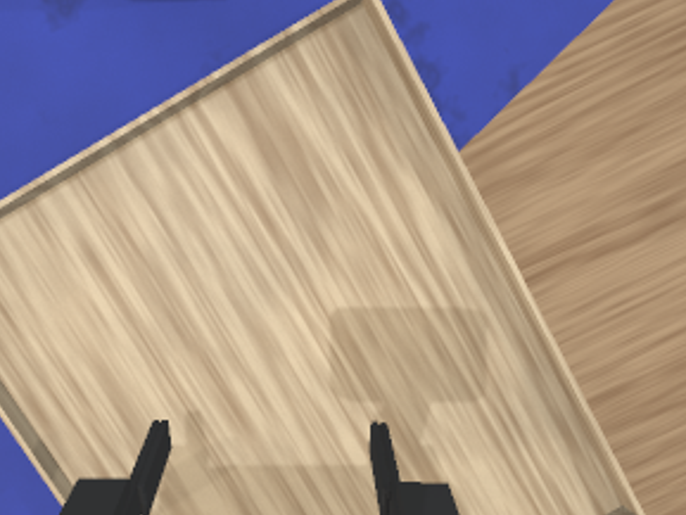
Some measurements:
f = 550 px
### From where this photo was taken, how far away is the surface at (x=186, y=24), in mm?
Its depth is about 208 millimetres.

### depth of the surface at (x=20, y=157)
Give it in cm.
Maybe 19.9 centimetres.

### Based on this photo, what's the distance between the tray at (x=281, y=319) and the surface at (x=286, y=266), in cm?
Roughly 2.0 centimetres.

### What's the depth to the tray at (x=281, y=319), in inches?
8.3 inches.

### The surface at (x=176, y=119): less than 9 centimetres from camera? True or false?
false

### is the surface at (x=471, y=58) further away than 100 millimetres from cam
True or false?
true

